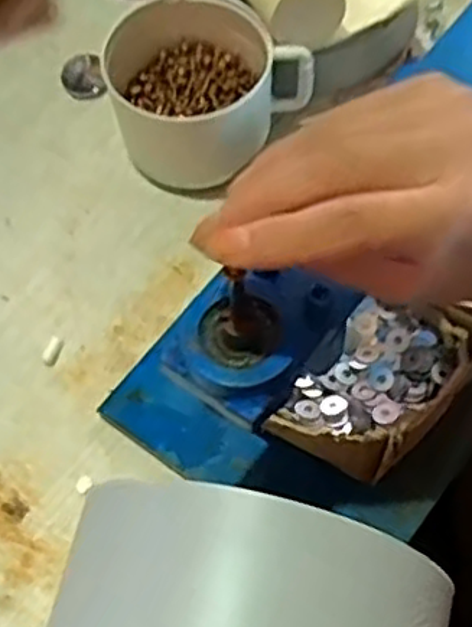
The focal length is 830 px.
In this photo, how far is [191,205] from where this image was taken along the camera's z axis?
60.6 cm

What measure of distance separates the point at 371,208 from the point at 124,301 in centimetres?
33.6

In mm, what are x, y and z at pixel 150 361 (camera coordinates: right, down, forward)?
(-56, 33, 547)

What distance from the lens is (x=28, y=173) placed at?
0.629 metres

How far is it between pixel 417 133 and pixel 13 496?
1.139ft

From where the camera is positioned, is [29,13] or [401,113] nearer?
[401,113]

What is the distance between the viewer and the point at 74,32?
2.253ft

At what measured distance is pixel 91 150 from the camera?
2.074 feet

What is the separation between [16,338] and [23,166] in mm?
140

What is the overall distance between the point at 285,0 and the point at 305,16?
0.017 meters

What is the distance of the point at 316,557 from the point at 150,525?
0.203 ft

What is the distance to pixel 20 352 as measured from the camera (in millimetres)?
558

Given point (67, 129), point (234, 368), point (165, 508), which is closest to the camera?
point (165, 508)

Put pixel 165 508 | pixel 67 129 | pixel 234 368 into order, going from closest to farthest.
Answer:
pixel 165 508 < pixel 234 368 < pixel 67 129

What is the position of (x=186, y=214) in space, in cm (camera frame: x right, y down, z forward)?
(-3.4, -6.7, 60.3)

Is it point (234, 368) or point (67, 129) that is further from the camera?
point (67, 129)

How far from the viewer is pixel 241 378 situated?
330 mm

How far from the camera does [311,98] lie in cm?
61.0

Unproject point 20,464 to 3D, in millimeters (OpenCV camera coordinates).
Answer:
(-136, 97, 521)

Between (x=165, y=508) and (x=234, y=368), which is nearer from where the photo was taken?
(x=165, y=508)

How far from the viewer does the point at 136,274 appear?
59.1 centimetres

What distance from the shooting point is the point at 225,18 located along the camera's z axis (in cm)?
60.0

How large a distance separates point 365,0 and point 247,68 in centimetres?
9.1
